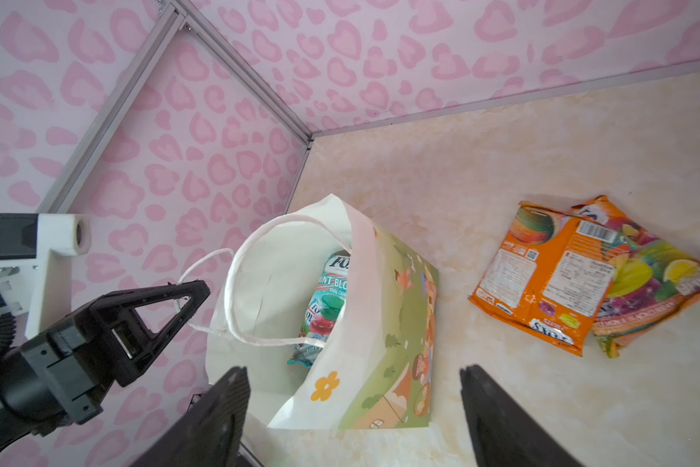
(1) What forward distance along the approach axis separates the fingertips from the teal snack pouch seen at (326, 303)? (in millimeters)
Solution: 202
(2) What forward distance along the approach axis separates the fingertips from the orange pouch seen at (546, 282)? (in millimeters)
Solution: 202
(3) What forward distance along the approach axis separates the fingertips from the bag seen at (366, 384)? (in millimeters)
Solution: 91
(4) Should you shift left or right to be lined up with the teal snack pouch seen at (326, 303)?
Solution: left
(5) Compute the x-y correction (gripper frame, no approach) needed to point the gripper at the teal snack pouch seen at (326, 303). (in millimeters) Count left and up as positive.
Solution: [29, -144]
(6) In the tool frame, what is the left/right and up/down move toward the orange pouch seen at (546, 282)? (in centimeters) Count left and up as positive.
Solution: [-24.3, -11.5]
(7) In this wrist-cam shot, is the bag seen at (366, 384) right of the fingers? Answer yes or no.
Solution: Yes
